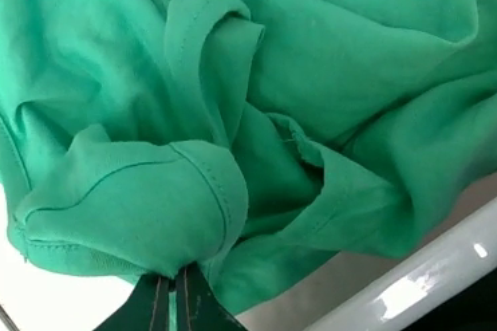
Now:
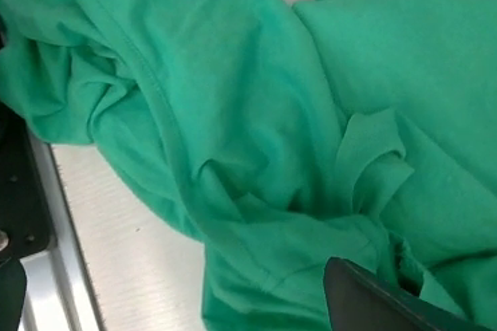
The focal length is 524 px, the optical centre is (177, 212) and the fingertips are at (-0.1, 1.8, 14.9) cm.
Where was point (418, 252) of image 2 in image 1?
[316, 128]
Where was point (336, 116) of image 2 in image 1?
out of view
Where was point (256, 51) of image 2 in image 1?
out of view
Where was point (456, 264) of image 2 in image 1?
[371, 126]
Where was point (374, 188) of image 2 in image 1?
[224, 67]
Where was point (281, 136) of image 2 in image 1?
[100, 45]
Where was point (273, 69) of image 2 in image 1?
out of view
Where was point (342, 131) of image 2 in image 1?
[163, 13]
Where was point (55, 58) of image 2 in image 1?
out of view
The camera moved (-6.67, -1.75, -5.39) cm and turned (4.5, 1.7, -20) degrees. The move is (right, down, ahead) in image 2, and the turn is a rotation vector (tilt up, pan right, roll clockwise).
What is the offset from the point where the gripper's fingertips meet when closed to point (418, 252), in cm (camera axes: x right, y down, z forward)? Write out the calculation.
Same point in image 1: (316, 128)
Lens distortion: small
Without the rotation = (316, 128) rotated by (-4.5, -1.7, 20) degrees = (312, 218)
Shift in x = 312 - 418 = -106 px
Pixels from centre = 312 - 177 = 135 px
Depth = (focal length × move right - pixels from centre × move ahead) / shift = (524 × (-6.67) - 135 × (-5.39)) / (-106) = (-3495.08 - (-727.65)) / (-106) = -2767.43 / (-106) = 26.1 cm
Right of the camera = (x - centre x) × depth / focal length = (418 - 177) × 26.1 / 524 = 12.0 cm
Down from the camera = (y - centre y) × depth / focal length = (252 - 212) × 26.1 / 524 = 2.0 cm
Offset = (right, down, depth) - fingertips = (12.0, 2.0, 26.1) - (-0.1, 1.8, 14.9) = (12.1, 0.2, 11.2) cm
If I closed now, would that point be between the fingertips? no
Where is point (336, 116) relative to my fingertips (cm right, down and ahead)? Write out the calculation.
Same point in image 1: out of view, so can't triangulate
Depth by eye ≈ 24.9 cm
Right of the camera = (x - centre x) × depth / focal length = (336 - 177) × 24.9 / 524 = 7.6 cm
Down from the camera = (y - centre y) × depth / focal length = (116 - 212) × 24.9 / 524 = -4.6 cm
Offset = (right, down, depth) - fingertips = (7.6, -4.6, 24.9) - (-0.1, 1.8, 14.9) = (7.7, -6.4, 10.0) cm
If I closed now, would that point be between the fingertips? no
